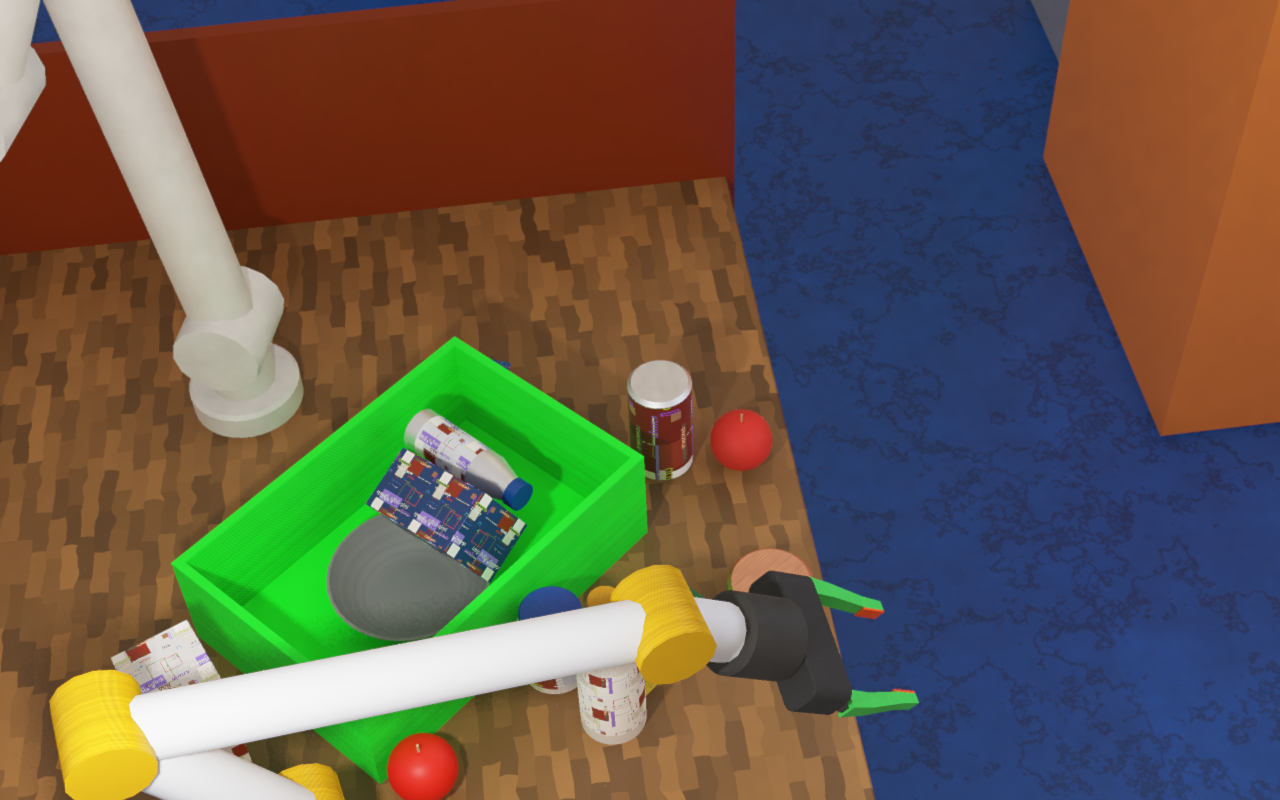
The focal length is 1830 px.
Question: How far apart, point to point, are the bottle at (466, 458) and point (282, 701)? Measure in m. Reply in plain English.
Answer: A string stretched from the bottle at (466, 458) to point (282, 701) would measure 0.49 meters.

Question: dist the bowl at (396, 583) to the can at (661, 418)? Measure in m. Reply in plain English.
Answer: The straight-line distance between the bowl at (396, 583) and the can at (661, 418) is 0.31 meters.

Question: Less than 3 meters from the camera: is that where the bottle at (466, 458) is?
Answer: Yes.

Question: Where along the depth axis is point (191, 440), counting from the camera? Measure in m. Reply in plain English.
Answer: The distance between the camera and point (191, 440) comes out to 1.98 meters.

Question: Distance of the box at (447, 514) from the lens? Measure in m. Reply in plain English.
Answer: The box at (447, 514) appears at a camera distance of 1.74 meters.

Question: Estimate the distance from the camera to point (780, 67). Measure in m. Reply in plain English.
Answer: Along the camera's viewing axis, point (780, 67) is 3.46 meters out.

